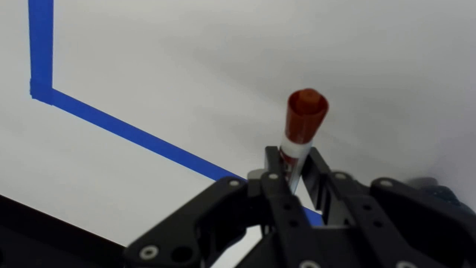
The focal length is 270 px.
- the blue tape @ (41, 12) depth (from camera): 24.7 cm
